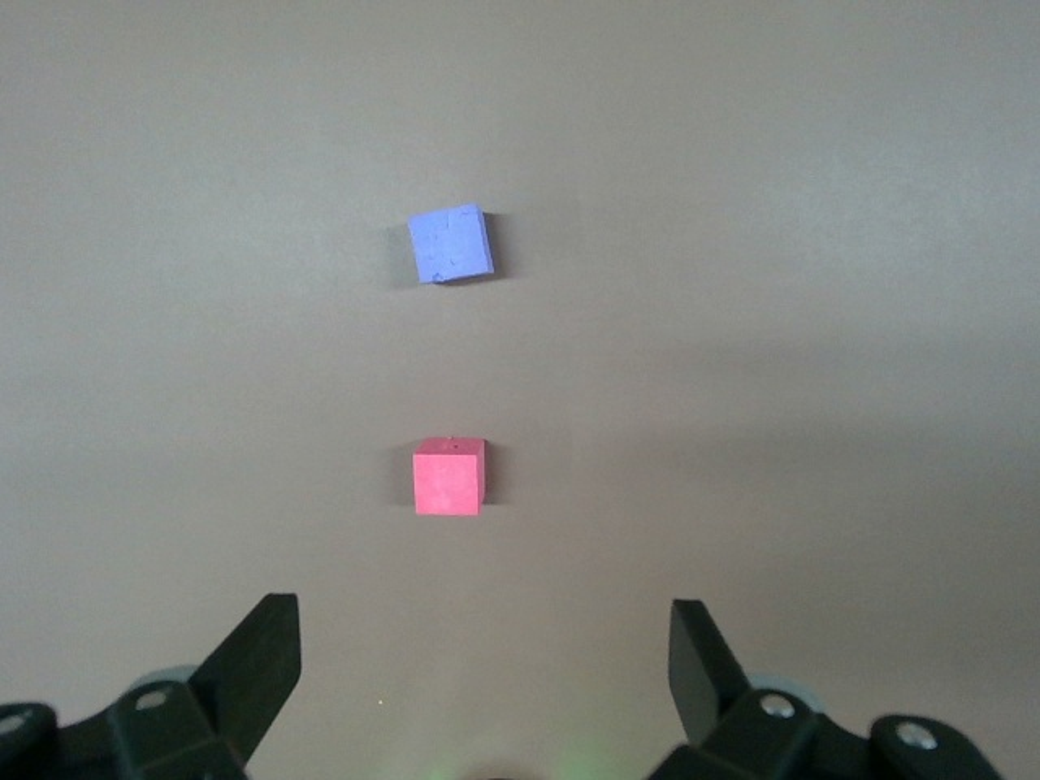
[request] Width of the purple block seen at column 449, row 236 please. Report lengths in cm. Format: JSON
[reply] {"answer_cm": 6.4}
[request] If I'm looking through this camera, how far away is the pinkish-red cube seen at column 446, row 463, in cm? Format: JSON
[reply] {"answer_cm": 58.2}
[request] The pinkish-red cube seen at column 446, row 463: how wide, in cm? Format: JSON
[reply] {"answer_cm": 6.4}
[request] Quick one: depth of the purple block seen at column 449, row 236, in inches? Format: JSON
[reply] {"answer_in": 21.4}
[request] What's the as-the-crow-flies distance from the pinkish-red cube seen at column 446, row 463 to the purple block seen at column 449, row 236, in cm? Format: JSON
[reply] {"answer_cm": 20.4}
